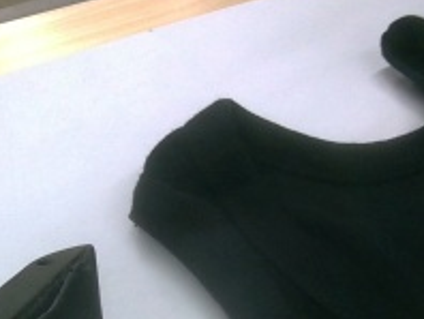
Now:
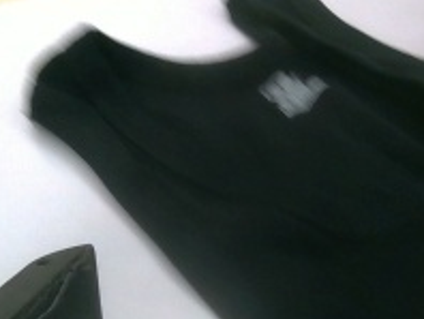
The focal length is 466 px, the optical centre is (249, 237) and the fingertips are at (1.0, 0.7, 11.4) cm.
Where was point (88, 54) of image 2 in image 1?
[220, 135]
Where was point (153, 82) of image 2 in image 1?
[300, 171]
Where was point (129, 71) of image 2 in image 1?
[271, 158]
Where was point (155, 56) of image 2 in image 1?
[302, 135]
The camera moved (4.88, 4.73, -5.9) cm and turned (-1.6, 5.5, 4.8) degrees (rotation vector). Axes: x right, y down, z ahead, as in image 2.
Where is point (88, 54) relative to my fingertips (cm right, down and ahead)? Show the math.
Match in image 1: (220, 135)
Lens distortion: small
With the camera's turn undone = (220, 135) rotated by (1.6, -5.5, -4.8) degrees = (165, 125)
Shift in x = 165 - 88 = 77 px
Pixels from centre = 165 - 249 = -84 px
Depth = (focal length · move right - pixels from centre · move ahead) / shift = (466 · 4.88 - (-84) · (-5.9)) / 77 = (2274.08 - 495.6) / 77 = 1778.48 / 77 = 23.1 cm
Right of the camera = (x - centre x) · depth / focal length = (88 - 249) · 23.1 / 466 = -8.0 cm
Down from the camera = (y - centre y) · depth / focal length = (54 - 237) · 23.1 / 466 = -9.1 cm
Offset = (right, down, depth) - fingertips = (-8.0, -9.1, 23.1) - (1.0, 0.7, 11.4) = (-9.0, -9.8, 11.7) cm
Between the fingers? no
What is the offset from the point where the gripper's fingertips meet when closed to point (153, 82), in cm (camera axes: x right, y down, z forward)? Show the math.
Match in image 1: (300, 171)
Lens distortion: small
With the camera's turn undone = (300, 171) rotated by (1.6, -5.5, -4.8) degrees = (249, 156)
Shift in x = 249 - 153 = 96 px
Pixels from centre = 249 - 249 = 0 px
Depth = (focal length · move right - pixels from centre · move ahead) / shift = (466 · 4.88 - 0 · (-5.9)) / 96 = (2274.08 - 0) / 96 = 2274.08 / 96 = 23.7 cm
Right of the camera = (x - centre x) · depth / focal length = (153 - 249) · 23.7 / 466 = -4.9 cm
Down from the camera = (y - centre y) · depth / focal length = (82 - 237) · 23.7 / 466 = -7.9 cm
Offset = (right, down, depth) - fingertips = (-4.9, -7.9, 23.7) - (1.0, 0.7, 11.4) = (-5.9, -8.6, 12.3) cm
Between the fingers? no
